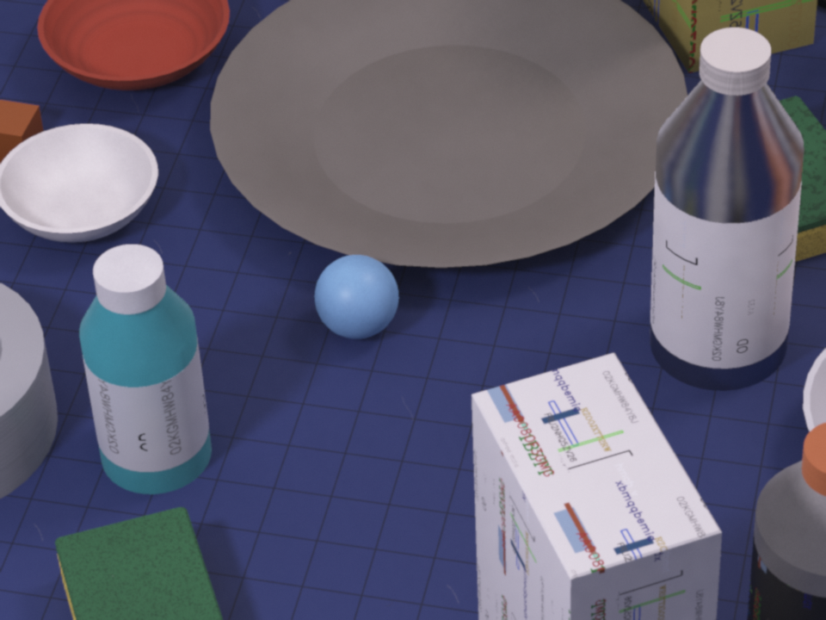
farther target (the bowl seen at (132,39), the ball seen at (356,296)) ... The bowl.
the bottle seen at (725,221) camera range ... 4 ft.
camera proximity the spot at (717,118) vs the spot at (378,69) ... The spot at (717,118).
viewer distance to the spot at (662,319) ... 4 ft.
the spot at (33,435) range from camera ... 4 ft.
